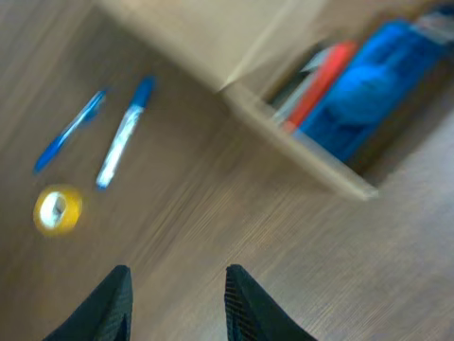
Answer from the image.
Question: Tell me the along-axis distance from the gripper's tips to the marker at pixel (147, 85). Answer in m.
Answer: approx. 0.296 m

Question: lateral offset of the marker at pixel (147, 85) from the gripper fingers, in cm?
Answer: left: 4.1 cm

